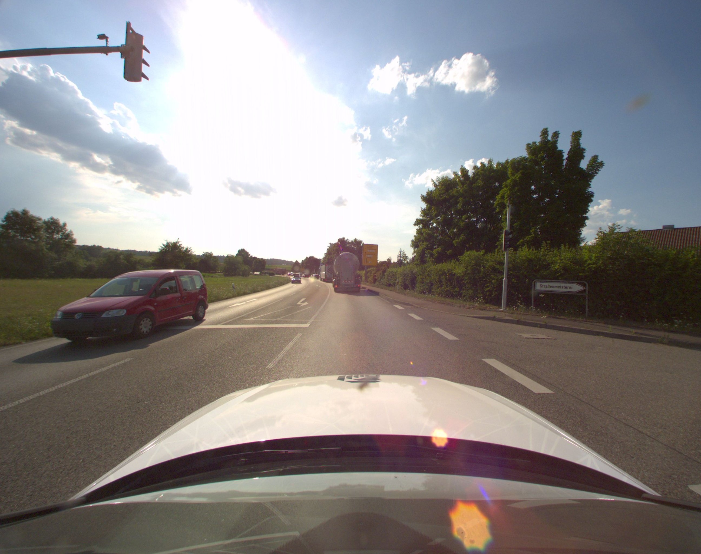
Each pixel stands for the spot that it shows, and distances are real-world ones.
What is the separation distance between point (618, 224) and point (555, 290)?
3.00 m

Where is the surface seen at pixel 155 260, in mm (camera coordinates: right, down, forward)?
(-47154, -3367, 61910)

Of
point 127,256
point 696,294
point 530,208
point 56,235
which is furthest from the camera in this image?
point 127,256

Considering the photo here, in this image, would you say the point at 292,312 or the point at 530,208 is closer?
the point at 292,312

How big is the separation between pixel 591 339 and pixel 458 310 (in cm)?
470

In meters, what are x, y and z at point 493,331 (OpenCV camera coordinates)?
(3.93, 1.57, 7.43)

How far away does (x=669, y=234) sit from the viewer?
1270 inches

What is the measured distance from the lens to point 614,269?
359 inches

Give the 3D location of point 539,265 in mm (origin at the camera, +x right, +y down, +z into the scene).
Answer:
(7943, -425, 11341)

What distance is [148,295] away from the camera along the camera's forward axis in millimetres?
7587

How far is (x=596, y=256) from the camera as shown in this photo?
31.9 feet

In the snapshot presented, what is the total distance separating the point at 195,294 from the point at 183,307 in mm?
748

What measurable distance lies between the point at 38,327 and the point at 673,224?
55.6m

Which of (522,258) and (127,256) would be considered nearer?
(522,258)

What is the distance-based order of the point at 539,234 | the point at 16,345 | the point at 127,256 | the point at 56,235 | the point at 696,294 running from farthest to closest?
the point at 127,256
the point at 56,235
the point at 539,234
the point at 696,294
the point at 16,345

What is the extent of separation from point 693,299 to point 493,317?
5904mm

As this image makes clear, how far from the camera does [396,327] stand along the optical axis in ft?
25.9

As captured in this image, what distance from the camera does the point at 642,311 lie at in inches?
347

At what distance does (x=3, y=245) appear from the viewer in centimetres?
3262

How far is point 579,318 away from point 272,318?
10771mm

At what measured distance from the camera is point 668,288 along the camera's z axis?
8611mm

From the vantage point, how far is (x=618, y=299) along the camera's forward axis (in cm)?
919
